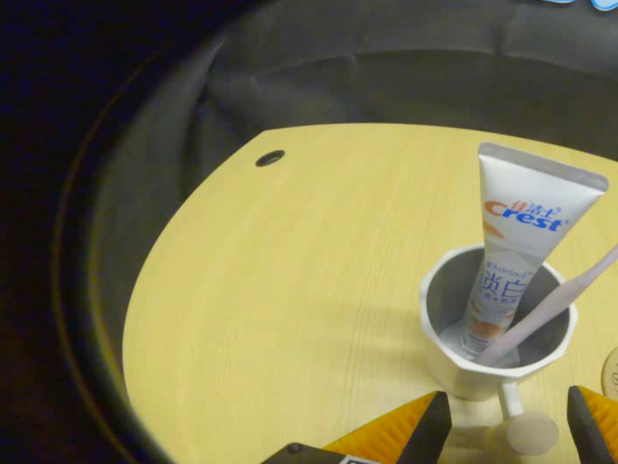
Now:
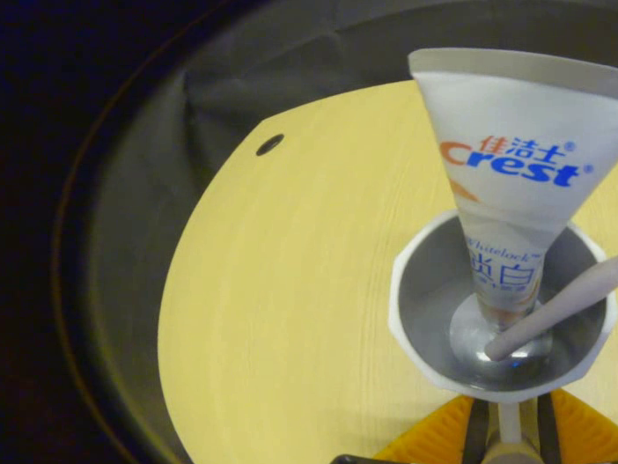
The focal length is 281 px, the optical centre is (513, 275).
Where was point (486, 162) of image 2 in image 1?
[513, 215]
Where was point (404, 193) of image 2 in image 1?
[399, 227]
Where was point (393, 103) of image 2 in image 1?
[396, 140]
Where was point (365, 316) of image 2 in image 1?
[356, 327]
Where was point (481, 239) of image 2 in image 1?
[498, 263]
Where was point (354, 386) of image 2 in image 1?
[337, 388]
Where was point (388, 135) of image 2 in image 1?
[387, 173]
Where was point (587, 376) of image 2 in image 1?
[545, 391]
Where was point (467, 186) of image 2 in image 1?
[497, 228]
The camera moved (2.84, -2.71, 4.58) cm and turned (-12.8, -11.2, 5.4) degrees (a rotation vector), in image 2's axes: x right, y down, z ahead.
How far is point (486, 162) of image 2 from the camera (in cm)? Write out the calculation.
In image 1: (513, 215)
Lens distortion: too large to triangulate
Estimated depth ~ 6.1 cm
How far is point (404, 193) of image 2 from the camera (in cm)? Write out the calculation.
In image 1: (399, 227)
Lens distortion: too large to triangulate
Estimated depth ~ 25.4 cm
